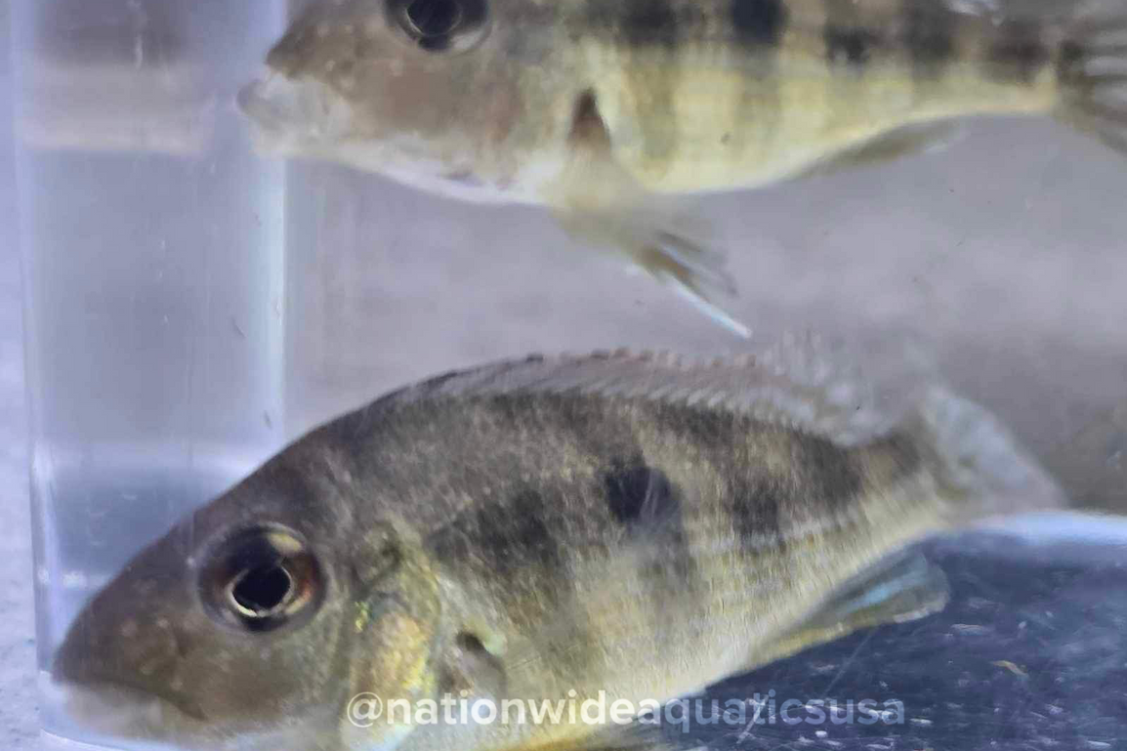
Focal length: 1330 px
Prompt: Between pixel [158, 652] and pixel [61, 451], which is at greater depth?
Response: pixel [61, 451]

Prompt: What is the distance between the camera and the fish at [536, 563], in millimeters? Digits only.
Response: 91

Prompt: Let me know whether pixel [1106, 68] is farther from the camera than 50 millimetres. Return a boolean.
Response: true

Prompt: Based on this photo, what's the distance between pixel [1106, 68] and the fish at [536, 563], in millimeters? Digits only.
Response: 64

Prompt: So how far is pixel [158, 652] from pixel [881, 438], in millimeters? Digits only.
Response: 57

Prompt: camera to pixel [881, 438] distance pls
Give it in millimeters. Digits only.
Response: 110

